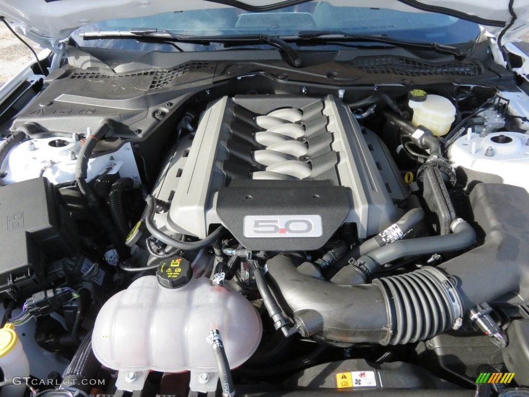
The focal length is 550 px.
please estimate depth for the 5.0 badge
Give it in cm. ~97.2 cm
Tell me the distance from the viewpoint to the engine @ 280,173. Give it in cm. ~114.8 cm
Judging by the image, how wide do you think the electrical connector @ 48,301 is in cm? ~4.0 cm
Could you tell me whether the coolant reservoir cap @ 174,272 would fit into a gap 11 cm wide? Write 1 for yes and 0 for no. 1
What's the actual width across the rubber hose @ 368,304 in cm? ~10.0 cm
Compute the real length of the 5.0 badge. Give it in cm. ~13.5 cm
